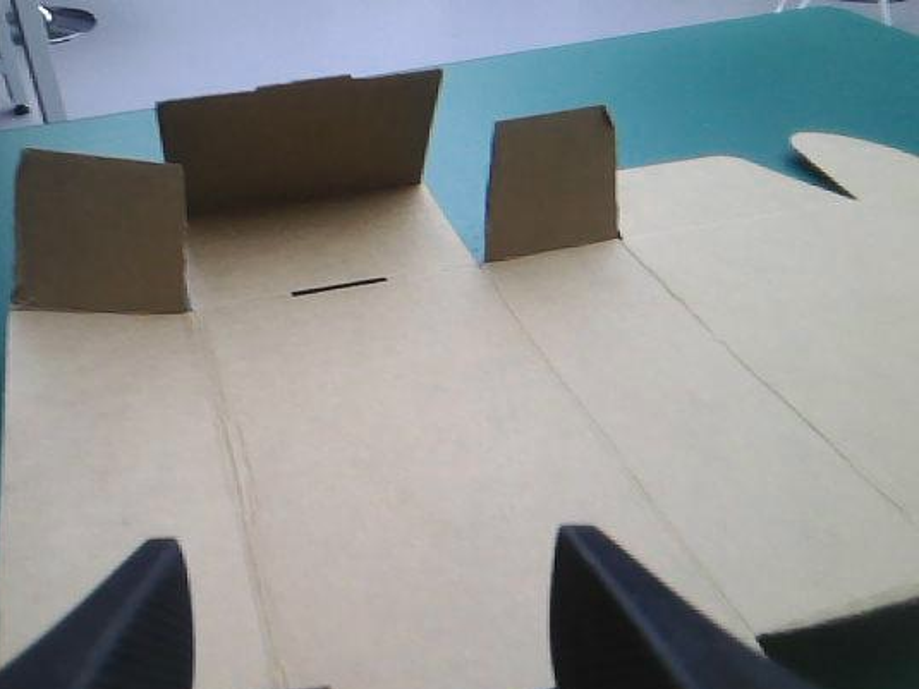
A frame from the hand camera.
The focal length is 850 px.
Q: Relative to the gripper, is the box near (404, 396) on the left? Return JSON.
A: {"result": false}
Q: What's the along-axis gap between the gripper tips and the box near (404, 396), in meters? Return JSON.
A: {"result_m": 0.300}
